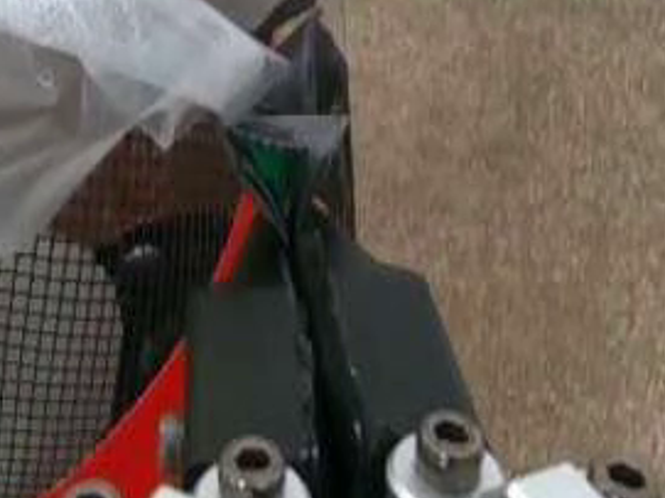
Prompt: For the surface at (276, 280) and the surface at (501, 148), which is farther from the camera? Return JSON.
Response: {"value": "surface at (501, 148)"}

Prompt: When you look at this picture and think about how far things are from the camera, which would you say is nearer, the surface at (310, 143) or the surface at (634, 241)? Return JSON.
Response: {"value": "surface at (310, 143)"}

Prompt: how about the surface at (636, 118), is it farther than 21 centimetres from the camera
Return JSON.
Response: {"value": true}

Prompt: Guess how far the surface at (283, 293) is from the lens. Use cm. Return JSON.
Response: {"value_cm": 11.5}

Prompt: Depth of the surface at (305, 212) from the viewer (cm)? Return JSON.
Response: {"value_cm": 12.5}

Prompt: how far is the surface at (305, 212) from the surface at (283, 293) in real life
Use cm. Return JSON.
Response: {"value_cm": 1.4}

